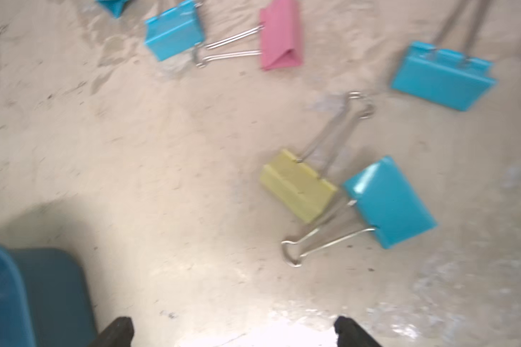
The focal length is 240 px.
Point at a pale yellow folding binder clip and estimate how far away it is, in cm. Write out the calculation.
Position in the image: (300, 186)
Edges: (281, 201), (374, 108)
Size in pixels = sqrt((374 - 281)^2 + (201 - 108)^2) = 132 px
True size: about 10.0 cm
Distance = focal length * true size / size in pixels = 240 * 10.0 / 132 = 18.2 cm
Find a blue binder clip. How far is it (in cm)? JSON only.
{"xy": [442, 76], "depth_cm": 15.8}
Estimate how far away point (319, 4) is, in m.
0.205
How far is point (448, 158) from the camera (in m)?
0.172
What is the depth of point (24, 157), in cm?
28.5
